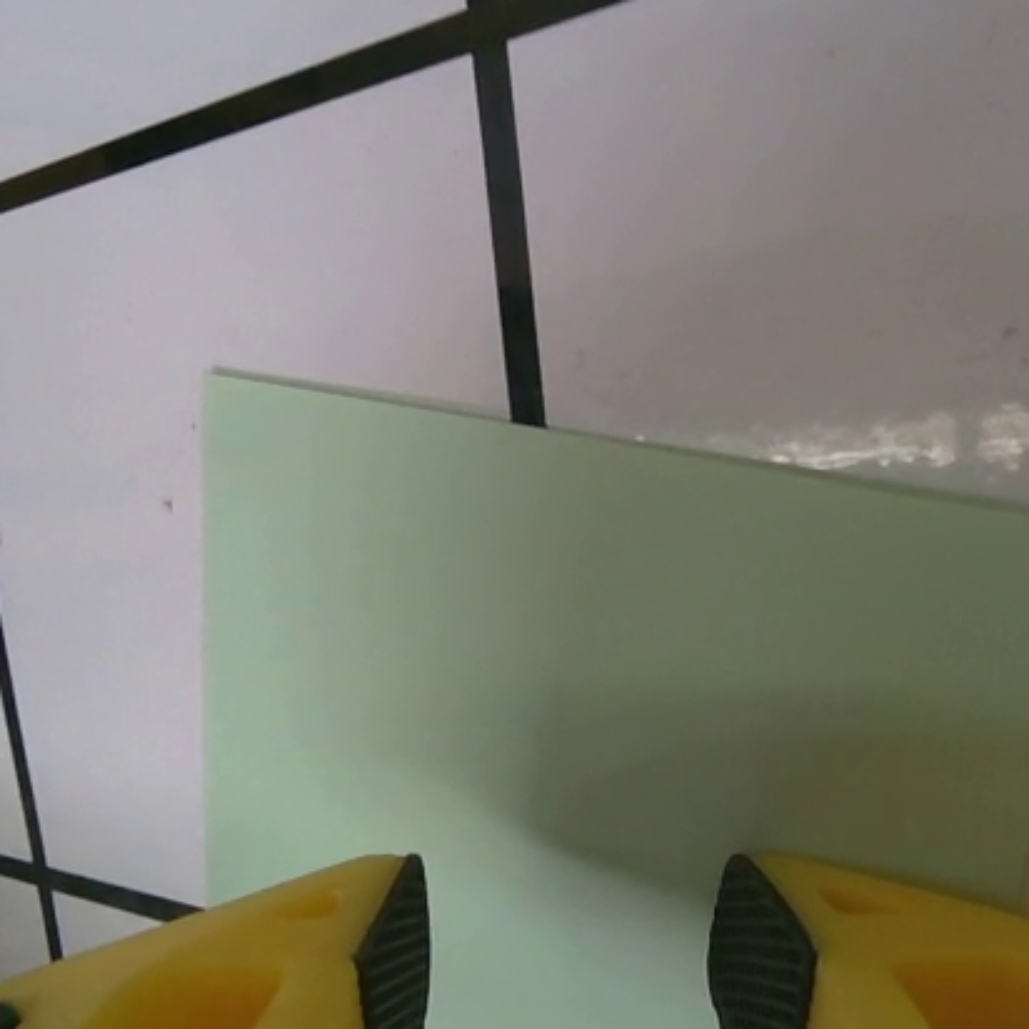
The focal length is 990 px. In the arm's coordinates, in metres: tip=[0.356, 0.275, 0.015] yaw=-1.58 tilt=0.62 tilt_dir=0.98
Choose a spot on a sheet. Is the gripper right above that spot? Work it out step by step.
Sheet: at (640, 653)
Going straight down, the gripper lands at: (617, 874)
Gap right in the picture: about 0.004 m
Gap up in the picture: about 0.023 m
Picture right, in the arm's axes = (cos(yaw), sin(yaw)) = (cos(-1.58), sin(-1.58)) = (-0.009, -1.000)
Picture up, in the arm's axes = (-sin(yaw), cos(yaw)) = (1.000, -0.009)
Move = gap right * picture right + gap up * picture up = 0.004 * (-0.009, -1.000) + 0.023 * (1.000, -0.009) = (0.023, -0.004) m
New position = tip + move = (0.356, 0.275) + (0.023, -0.004) = (0.379, 0.271) m
Distance to move = sqrt(0.023^2 + (-0.004)^2) = 0.023 m
Lined up (within 0.02 m)? 0.023 >= 0.02, so no
